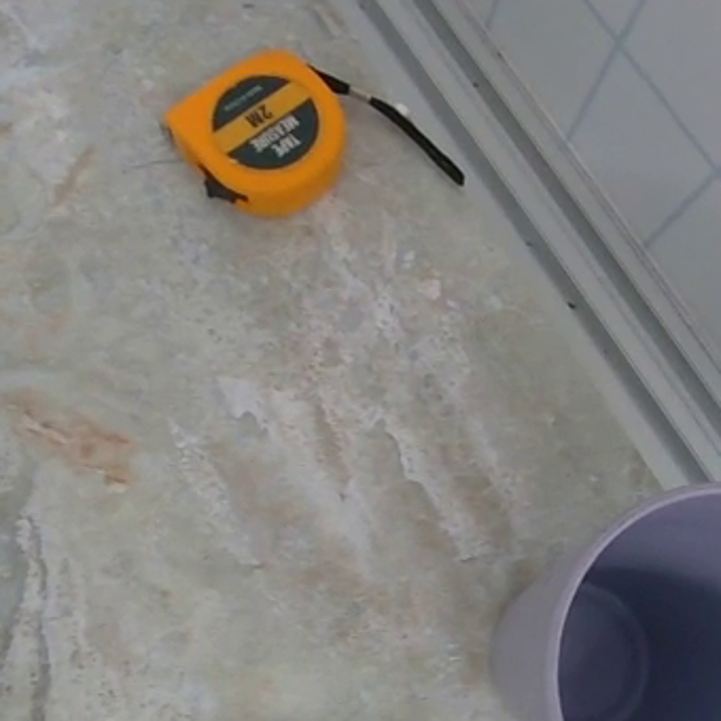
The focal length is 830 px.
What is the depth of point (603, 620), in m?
0.31
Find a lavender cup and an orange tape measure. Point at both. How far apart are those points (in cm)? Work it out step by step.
Lavender cup: at (713, 686), depth: about 26.1 cm
Orange tape measure: at (264, 134), depth: about 31.5 cm
Gap in the image plane: about 24.6 cm
Depth gap = 31.5 - 26.1 = 5.4 cm
Straight-line distance = sqrt(gap in the image plane^2 + depth gap^2) = sqrt(24.6^2 + 5.4^2) = 25.2 cm
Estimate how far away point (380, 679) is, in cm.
29.7
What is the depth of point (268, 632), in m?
0.30
